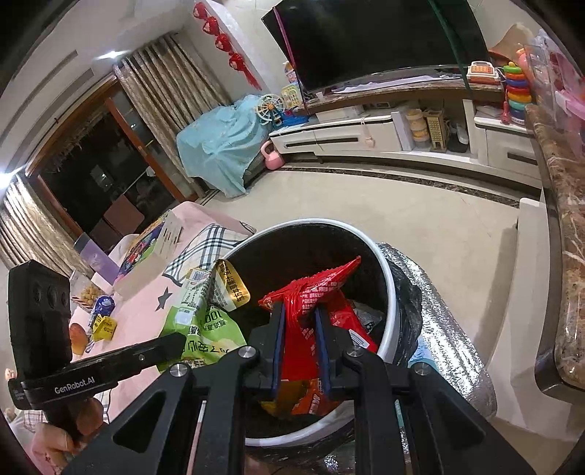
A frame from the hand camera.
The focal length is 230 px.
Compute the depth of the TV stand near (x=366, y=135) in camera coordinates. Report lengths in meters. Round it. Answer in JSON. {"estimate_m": 1.05}
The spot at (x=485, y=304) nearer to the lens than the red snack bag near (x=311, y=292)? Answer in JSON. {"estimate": false}
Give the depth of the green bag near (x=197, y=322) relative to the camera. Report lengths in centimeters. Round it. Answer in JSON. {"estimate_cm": 15}
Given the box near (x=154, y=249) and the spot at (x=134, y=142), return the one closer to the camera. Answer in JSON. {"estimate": "box near (x=154, y=249)"}
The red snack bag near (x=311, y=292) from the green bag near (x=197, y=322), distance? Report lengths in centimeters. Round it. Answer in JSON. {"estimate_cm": 10}
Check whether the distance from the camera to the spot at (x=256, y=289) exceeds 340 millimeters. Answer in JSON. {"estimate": false}
